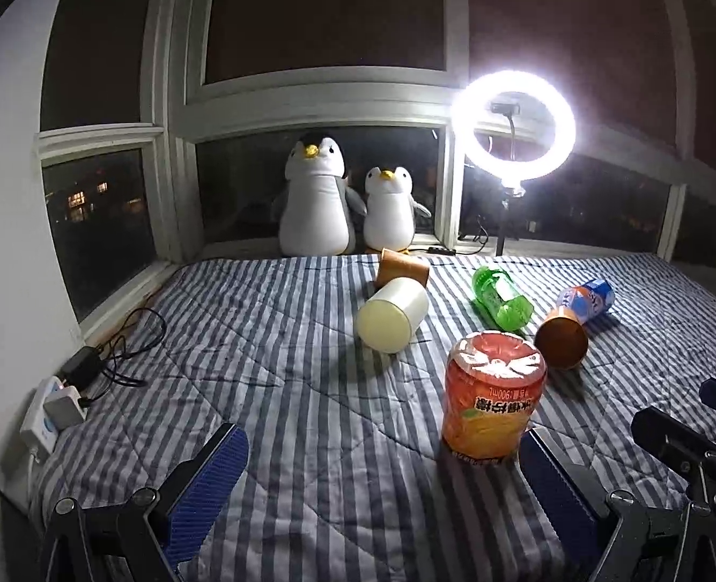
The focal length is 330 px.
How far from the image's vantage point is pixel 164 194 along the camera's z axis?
0.72 meters

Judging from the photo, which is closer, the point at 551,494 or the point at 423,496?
the point at 551,494

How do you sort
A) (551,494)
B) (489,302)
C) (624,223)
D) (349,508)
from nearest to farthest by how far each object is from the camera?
(551,494), (349,508), (489,302), (624,223)

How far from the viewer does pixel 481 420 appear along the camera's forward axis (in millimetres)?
227

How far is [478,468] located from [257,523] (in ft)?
0.64

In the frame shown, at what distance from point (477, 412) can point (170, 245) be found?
84.0cm

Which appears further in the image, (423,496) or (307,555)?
(423,496)

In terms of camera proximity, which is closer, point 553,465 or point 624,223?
point 553,465

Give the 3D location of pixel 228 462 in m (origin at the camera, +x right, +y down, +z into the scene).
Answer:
(-0.045, 0.056, 0.094)

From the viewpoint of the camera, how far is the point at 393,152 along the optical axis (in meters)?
0.78

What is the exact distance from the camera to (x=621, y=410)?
11.07 inches

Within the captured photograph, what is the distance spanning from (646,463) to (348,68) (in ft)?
2.89

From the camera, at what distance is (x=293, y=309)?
1.708 ft

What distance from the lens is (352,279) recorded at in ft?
2.04

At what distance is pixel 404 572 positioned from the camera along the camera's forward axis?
0.554ft

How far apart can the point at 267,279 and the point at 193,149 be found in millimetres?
463

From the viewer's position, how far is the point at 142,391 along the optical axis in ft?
1.12

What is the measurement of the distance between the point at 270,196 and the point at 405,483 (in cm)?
77.0

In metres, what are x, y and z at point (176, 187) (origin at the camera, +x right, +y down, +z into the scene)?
(-0.479, -0.282, 0.747)

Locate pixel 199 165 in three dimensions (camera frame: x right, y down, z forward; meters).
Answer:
(-0.433, -0.350, 0.784)

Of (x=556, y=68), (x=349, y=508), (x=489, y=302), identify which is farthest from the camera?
(x=556, y=68)

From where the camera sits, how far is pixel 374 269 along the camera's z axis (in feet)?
2.15

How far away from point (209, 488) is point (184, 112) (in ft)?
2.85
